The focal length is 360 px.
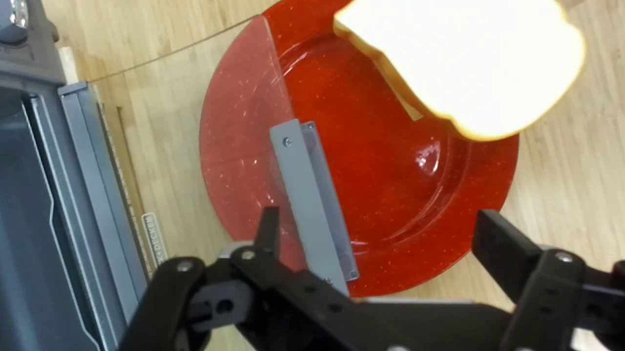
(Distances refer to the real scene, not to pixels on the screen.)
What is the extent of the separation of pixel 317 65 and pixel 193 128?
0.13m

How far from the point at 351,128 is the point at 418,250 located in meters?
0.12

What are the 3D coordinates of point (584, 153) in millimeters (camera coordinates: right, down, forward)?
(217, -19, 286)

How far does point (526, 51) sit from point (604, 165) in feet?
0.41

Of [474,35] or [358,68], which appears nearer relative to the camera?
[474,35]

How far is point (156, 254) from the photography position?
34.7cm

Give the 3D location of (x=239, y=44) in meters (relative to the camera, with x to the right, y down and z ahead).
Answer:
(-0.063, -0.114, 0.306)

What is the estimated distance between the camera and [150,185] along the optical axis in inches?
13.65

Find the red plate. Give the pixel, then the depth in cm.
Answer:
(390, 170), 30.8 cm

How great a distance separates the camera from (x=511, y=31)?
9.44 inches

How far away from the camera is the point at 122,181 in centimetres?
30.6

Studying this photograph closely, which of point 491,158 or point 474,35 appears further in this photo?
point 491,158

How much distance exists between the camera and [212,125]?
1.012ft

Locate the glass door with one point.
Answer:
(239, 146)

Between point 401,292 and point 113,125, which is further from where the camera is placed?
point 113,125

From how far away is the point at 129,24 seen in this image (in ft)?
1.14

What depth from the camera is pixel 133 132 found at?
0.35m

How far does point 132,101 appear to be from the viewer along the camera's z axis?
0.35 meters

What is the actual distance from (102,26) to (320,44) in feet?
0.72

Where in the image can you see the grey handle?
(307, 204)
